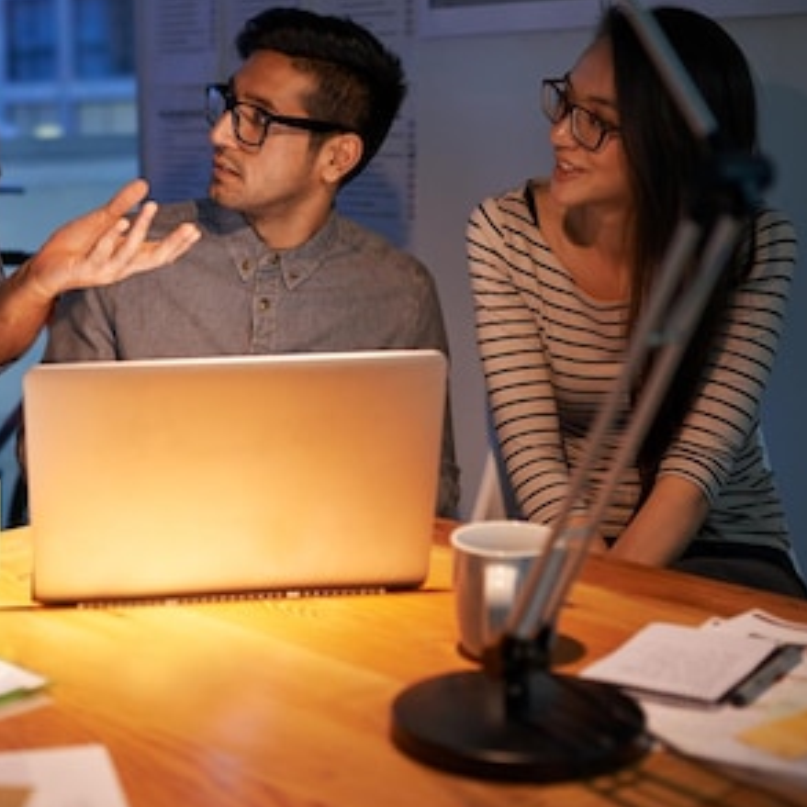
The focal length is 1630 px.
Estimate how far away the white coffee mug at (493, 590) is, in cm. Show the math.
Edges: (478, 522), (478, 659)
Physical span ≈ 11.7 cm
Apparent span = 659 - 522 = 137 px
Depth = focal length · physical span / apparent span = 1630 · 11.7 / 137 = 139.2 cm
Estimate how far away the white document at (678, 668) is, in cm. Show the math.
Edges: (580, 675), (775, 642)
Physical span ≈ 17.0 cm
Apparent span = √((775 - 580)² + (675 - 642)²) = 198 px
Depth = focal length · physical span / apparent span = 1630 · 17.0 / 198 = 139.9 cm
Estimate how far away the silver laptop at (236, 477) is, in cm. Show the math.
Edges: (29, 482), (443, 466)
Physical span ≈ 39.1 cm
Apparent span = √((443 - 29)² + (482 - 466)²) = 414 px
Depth = focal length · physical span / apparent span = 1630 · 39.1 / 414 = 153.9 cm
